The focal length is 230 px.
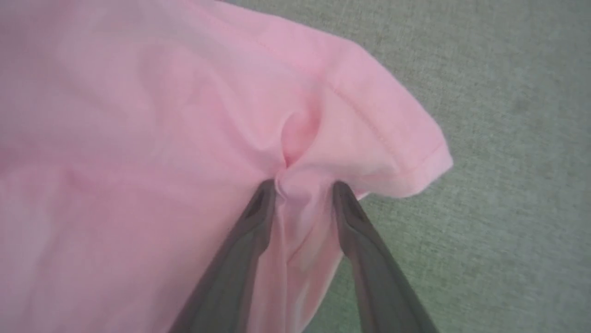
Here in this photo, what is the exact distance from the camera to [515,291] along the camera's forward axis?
95 millimetres

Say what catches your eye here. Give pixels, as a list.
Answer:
- garment [184,116]

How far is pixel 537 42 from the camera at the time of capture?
0.352ft

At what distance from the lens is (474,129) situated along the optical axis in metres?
0.102

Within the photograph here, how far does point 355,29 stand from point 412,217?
0.090 metres

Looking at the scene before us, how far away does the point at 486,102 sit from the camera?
0.103 metres

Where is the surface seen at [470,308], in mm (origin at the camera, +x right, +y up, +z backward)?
(75, -61, -95)

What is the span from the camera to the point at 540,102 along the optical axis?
0.340 feet

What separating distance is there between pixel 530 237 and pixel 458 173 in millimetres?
44

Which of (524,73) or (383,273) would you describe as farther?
(524,73)

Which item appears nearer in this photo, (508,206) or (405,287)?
(405,287)

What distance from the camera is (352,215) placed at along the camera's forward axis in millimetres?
84

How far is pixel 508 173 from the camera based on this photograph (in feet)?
0.328

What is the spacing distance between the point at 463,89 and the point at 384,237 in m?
0.077

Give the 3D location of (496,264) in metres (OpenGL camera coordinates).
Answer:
(0.088, -0.043, -0.096)

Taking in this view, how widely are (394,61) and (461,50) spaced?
1.36 inches

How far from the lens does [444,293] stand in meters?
0.095
